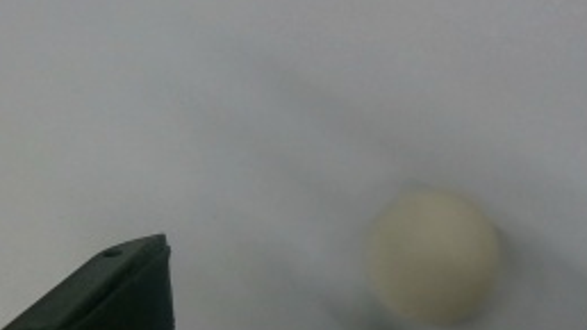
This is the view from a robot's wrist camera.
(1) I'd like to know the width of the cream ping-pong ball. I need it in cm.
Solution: 4.4
